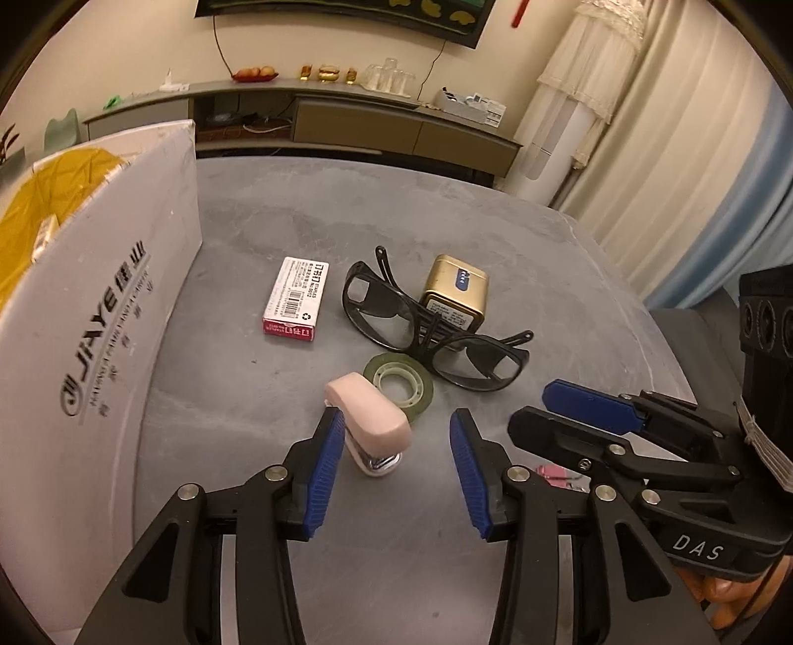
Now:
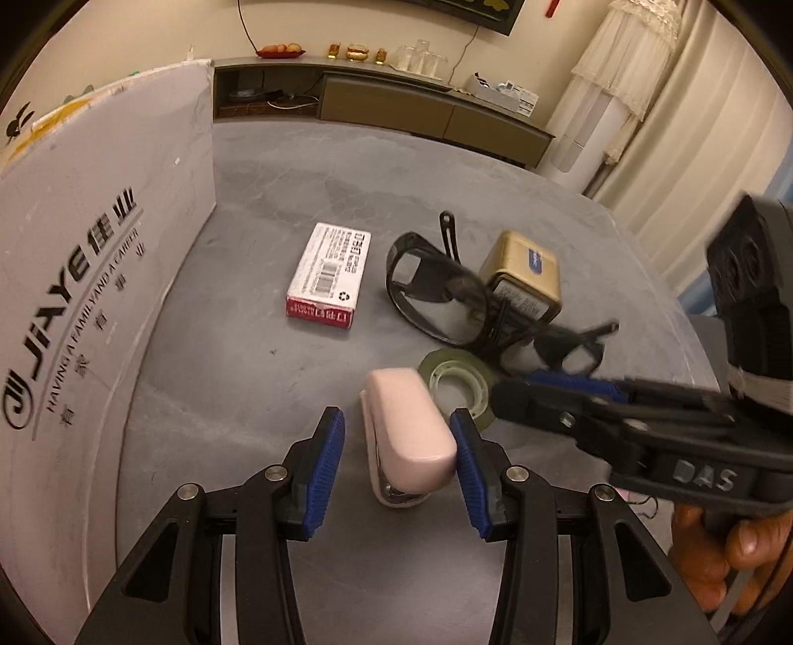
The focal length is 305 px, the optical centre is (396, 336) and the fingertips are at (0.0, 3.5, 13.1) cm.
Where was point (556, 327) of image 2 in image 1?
[478, 335]
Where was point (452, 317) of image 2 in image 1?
[396, 328]
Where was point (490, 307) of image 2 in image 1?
[421, 320]
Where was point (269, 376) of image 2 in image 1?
[252, 379]
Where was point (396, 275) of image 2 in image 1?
[351, 295]
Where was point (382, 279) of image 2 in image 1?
[339, 299]
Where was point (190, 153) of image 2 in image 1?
[181, 205]
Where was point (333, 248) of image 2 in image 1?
[298, 278]
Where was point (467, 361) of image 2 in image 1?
[405, 362]
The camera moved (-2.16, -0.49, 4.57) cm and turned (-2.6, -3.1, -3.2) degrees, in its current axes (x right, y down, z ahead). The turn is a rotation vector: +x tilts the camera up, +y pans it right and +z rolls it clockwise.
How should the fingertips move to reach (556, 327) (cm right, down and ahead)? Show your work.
In image 1: (478, 335)
Lens distortion: too large to triangulate
Depth by eye: about 15.0 cm
Right of the camera: about 8.7 cm
Down from the camera: about -0.5 cm
Offset = (right, down, depth) - fingertips = (8.7, -0.5, 15.0) - (0.0, 3.5, 13.1) = (8.7, -4.0, 1.9) cm
Between the fingers? no
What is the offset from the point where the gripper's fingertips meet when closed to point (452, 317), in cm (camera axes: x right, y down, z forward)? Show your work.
In image 1: (396, 328)
Lens distortion: small
Corrected for the turn = (396, 328) rotated by (2.6, 3.1, 3.2) degrees = (413, 315)
Parallax in x = 413 - 452 = -39 px
Pixels from centre = 413 - 396 = 17 px
Depth = (focal length * move right - pixels from centre * move ahead) / parallax = (305 * (-2.16) - 17 * 4.57) / (-39) = (-658.8 - 77.69) / (-39) = -736.49 / (-39) = 18.9 cm
Right of the camera = (x - centre x) * depth / focal length = (452 - 396) * 18.9 / 305 = 3.5 cm
Down from the camera = (y - centre y) * depth / focal length = (317 - 336) * 18.9 / 305 = -1.2 cm
Offset = (right, down, depth) - fingertips = (3.5, -1.2, 18.9) - (0.0, 3.5, 13.1) = (3.5, -4.7, 5.8) cm
Between the fingers? no
